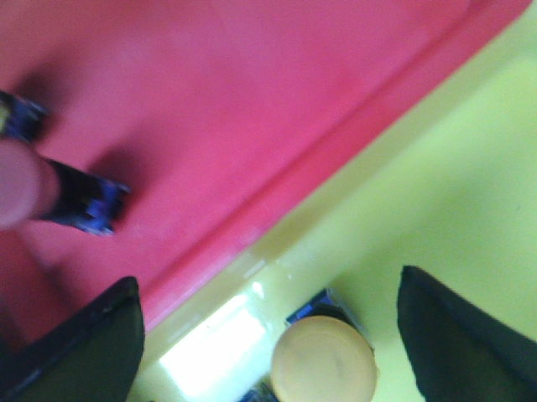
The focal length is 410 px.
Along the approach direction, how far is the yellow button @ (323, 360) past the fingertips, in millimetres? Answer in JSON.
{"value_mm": 23}
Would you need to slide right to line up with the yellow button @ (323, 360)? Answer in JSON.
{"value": true}
